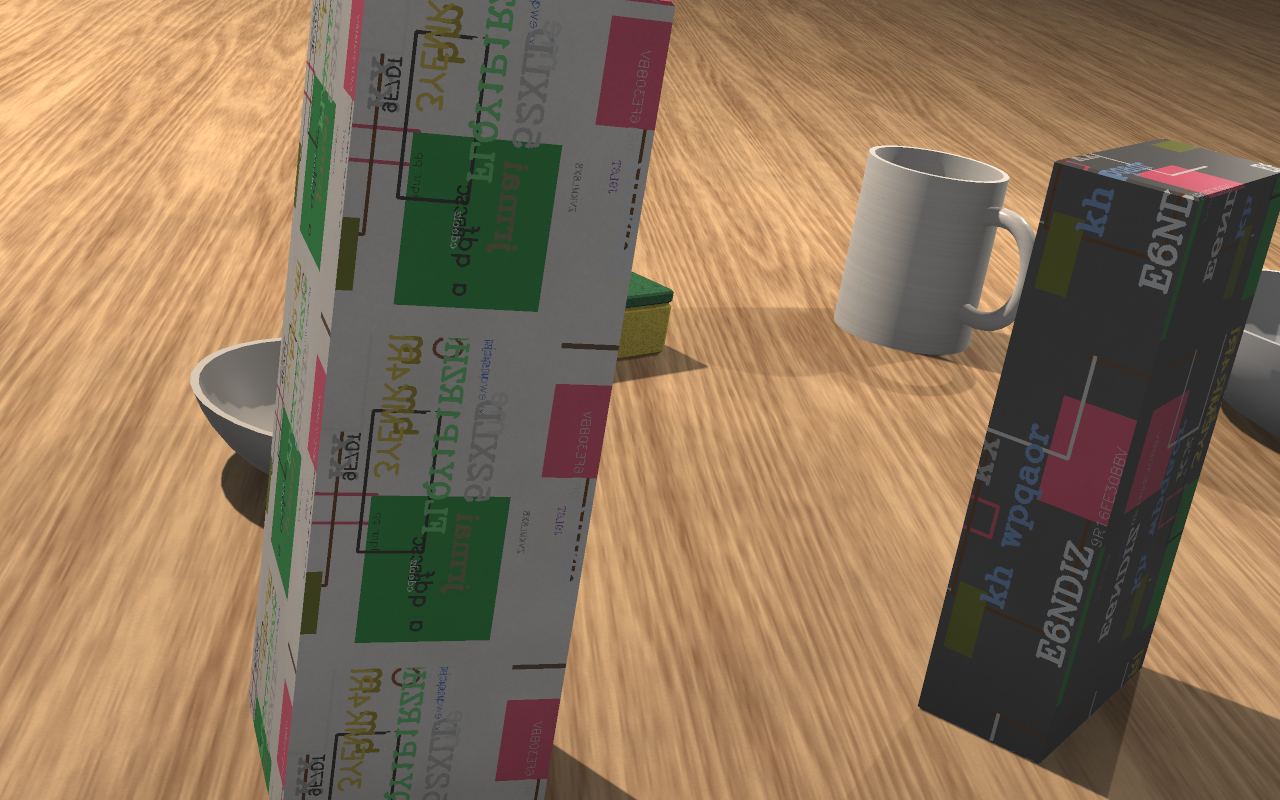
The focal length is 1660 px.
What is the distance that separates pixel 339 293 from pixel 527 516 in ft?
0.237

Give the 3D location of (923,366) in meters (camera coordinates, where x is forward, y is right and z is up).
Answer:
(0.853, 0.146, 0.017)

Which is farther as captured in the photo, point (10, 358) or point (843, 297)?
point (843, 297)

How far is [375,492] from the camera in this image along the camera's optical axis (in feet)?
1.231

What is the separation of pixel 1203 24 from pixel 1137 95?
1.334 m

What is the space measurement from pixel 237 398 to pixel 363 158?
297mm

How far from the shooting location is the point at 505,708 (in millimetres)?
409

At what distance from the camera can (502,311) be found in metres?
0.368

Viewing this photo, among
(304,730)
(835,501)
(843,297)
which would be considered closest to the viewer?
(304,730)

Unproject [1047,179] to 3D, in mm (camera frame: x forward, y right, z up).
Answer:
(1405, 345, 187)

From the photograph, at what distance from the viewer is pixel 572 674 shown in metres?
0.504

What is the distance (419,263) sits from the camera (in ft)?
1.174

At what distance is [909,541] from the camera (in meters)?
0.639

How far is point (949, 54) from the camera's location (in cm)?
211.3

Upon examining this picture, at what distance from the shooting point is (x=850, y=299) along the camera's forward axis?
885 mm

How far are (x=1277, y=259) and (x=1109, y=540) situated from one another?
2.813 ft

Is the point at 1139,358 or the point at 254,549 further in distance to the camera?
the point at 254,549
